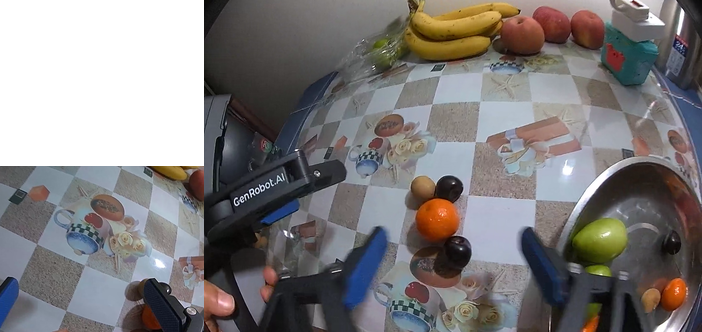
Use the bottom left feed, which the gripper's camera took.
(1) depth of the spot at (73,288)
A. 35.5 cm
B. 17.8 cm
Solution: B.
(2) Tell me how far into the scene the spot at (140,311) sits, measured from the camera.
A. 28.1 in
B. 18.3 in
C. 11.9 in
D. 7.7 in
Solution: D.
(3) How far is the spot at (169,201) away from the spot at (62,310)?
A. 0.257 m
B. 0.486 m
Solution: A.
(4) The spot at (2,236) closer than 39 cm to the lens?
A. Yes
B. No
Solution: A.
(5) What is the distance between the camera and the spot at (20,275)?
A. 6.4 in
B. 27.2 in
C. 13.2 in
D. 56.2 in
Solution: A.
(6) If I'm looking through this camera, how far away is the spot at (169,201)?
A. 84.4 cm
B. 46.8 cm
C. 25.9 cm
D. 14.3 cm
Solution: C.
